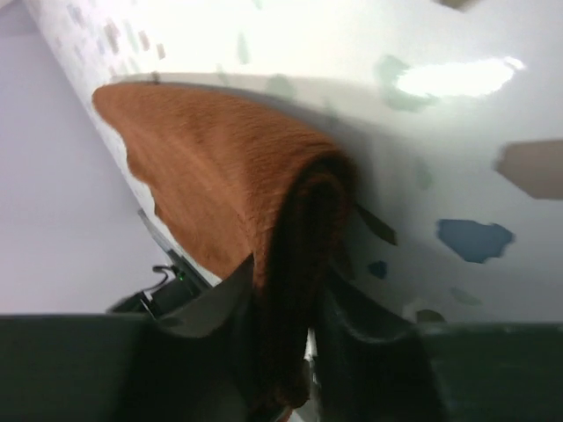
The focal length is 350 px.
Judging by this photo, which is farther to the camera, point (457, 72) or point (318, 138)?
point (318, 138)

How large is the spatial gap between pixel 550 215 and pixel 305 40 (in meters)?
0.069

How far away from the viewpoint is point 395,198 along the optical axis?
9.4 cm

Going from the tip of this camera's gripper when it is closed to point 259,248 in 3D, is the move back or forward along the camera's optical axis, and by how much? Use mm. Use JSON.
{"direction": "back", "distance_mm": 49}

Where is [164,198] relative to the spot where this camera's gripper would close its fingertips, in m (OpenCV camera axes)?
(-0.094, -0.032, 0.116)

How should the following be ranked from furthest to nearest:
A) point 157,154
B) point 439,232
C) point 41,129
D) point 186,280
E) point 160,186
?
point 41,129
point 186,280
point 160,186
point 157,154
point 439,232

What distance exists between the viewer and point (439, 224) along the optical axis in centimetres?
8.6

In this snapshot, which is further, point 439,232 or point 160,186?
point 160,186

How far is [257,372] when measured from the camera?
115 mm

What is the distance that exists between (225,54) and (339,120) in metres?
0.058

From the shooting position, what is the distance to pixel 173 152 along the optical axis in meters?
0.176

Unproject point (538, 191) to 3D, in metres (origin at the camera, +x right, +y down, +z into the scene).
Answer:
(0.046, -0.005, 0.062)

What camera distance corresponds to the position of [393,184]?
9.1cm

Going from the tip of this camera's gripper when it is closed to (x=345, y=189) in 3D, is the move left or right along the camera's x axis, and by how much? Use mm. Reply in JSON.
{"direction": "right", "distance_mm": 18}

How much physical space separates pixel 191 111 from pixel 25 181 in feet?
2.106

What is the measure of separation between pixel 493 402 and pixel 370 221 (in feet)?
0.261

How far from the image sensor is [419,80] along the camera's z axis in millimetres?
70

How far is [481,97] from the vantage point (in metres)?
0.062

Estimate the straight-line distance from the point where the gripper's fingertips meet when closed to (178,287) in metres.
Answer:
0.422

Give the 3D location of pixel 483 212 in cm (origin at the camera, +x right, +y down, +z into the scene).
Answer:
(4.2, -0.1, 7.4)

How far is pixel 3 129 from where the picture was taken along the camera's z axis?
0.575m

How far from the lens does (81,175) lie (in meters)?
0.659

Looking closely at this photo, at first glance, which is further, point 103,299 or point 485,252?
point 103,299

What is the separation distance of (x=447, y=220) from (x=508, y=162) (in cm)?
2.2

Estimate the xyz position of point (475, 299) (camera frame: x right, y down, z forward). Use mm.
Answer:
(49, 22, 89)

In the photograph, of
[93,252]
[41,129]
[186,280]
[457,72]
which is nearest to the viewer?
[457,72]

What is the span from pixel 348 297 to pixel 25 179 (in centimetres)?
71.9
